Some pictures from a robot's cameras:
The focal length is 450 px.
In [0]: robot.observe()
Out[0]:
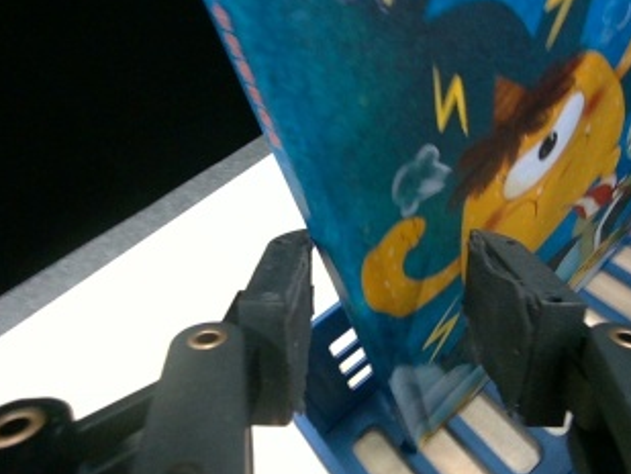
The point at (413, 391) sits 153 millimeters from the camera.
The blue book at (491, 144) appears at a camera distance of 88 millimeters.
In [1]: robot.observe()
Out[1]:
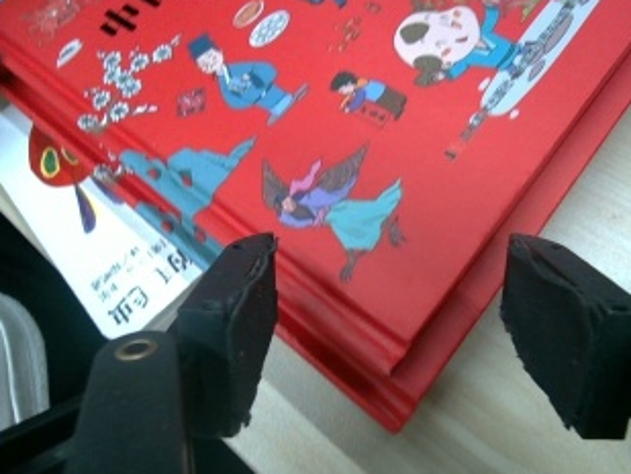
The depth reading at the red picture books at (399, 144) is 106 millimeters.
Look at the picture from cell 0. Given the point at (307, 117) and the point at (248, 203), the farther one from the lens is the point at (248, 203).
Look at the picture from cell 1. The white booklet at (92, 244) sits 163 millimeters from the camera.
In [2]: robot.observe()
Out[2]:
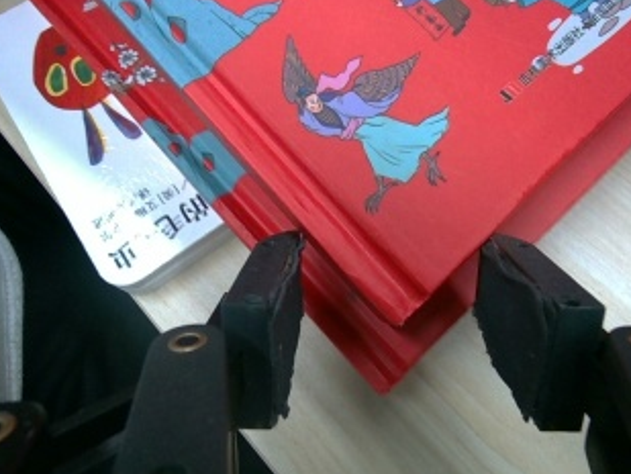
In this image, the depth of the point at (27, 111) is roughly 165 millimeters.
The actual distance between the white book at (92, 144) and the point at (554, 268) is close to 147 millimeters.
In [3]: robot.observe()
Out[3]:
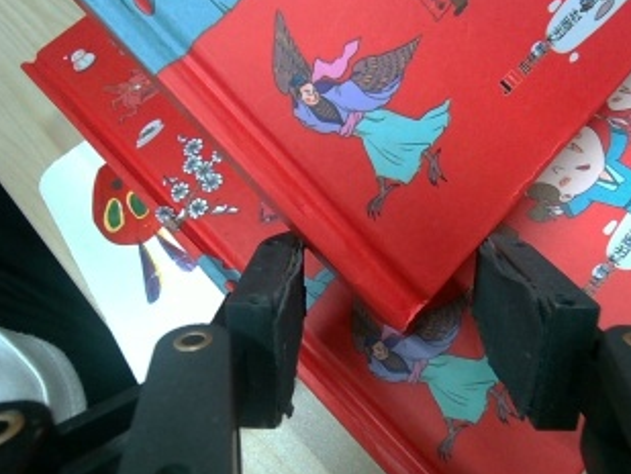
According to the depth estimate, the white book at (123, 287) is 153 millimeters from the camera.
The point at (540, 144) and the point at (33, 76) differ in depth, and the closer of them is the point at (540, 144).
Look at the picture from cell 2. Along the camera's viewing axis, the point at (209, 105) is 102 millimeters out.
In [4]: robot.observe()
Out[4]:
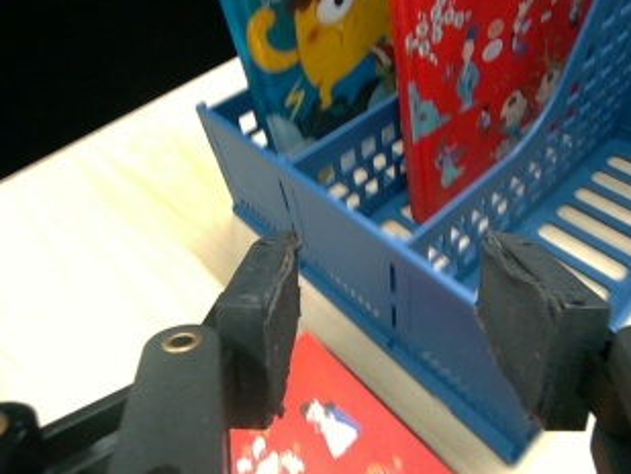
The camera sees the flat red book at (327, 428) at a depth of 208 millimeters.
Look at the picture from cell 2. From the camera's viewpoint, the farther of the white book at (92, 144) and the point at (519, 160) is the white book at (92, 144).
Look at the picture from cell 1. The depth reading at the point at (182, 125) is 146 millimeters.
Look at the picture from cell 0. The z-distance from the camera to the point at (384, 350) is 112 millimeters.
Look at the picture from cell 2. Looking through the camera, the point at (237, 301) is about 68 millimeters away.
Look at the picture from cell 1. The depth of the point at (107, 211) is 167 millimeters.
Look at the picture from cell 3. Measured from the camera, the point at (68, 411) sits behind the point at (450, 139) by 93 millimeters.
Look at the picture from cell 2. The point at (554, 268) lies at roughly 74 millimeters from the camera.
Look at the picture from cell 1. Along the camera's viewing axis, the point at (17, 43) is 181 millimeters out.
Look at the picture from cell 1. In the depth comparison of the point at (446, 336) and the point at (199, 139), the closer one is the point at (446, 336).
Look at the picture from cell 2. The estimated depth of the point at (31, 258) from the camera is 226 millimeters.
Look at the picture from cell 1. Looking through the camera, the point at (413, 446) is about 124 millimeters away.
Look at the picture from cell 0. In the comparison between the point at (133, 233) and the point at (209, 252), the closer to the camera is the point at (209, 252).
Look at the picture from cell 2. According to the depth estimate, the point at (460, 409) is 124 millimeters from the camera.
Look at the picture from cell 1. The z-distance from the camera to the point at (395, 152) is 105 millimeters.
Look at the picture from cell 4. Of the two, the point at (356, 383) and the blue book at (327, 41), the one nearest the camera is the point at (356, 383).
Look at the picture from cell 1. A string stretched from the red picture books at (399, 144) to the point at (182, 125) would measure 76 millimeters.
